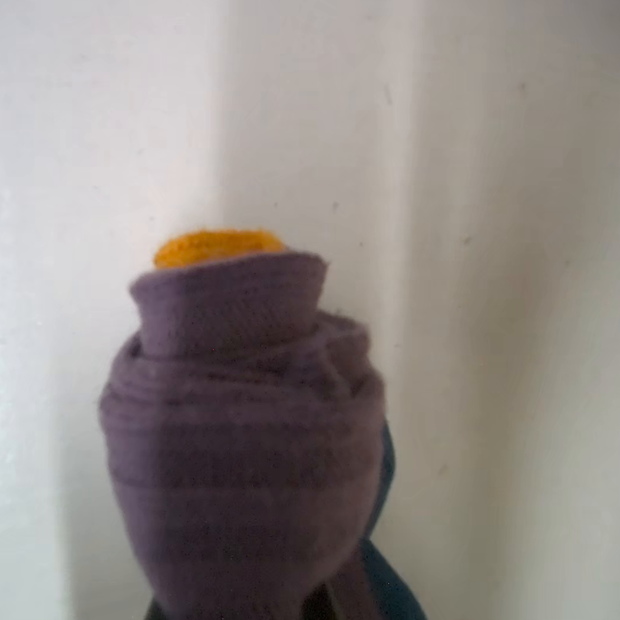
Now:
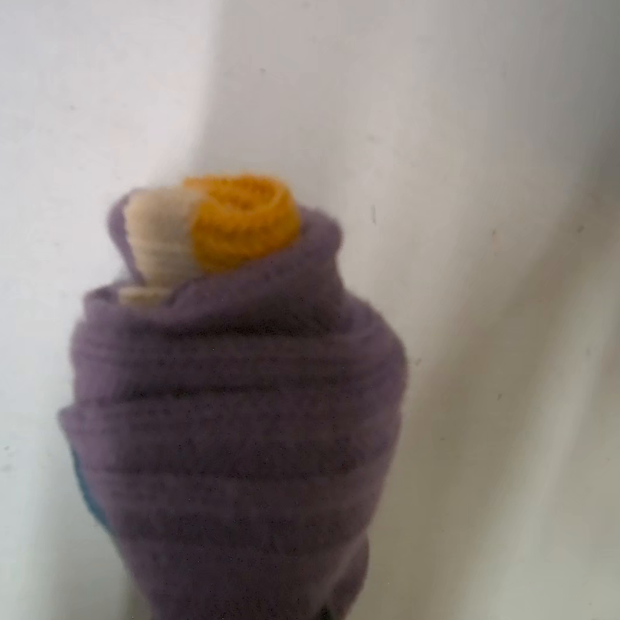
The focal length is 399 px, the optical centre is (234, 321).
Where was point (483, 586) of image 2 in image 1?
[590, 473]
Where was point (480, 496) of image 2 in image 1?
[566, 375]
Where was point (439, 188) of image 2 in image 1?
[451, 53]
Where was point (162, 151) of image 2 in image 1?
[169, 79]
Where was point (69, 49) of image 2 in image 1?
[69, 2]
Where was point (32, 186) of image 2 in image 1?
[63, 138]
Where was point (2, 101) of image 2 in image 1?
[23, 66]
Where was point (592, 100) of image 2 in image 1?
out of view
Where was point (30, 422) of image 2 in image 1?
[106, 357]
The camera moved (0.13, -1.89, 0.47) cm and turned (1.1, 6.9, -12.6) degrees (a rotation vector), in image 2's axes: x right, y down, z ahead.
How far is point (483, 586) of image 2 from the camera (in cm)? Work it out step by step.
Same point in image 1: (590, 473)
Lens distortion: small, but non-square pixels can throw off triangulation
Estimated depth ≈ 18.1 cm
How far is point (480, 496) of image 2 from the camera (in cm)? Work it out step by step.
Same point in image 1: (566, 375)
Lens distortion: small, but non-square pixels can throw off triangulation
Estimated depth ≈ 16.3 cm
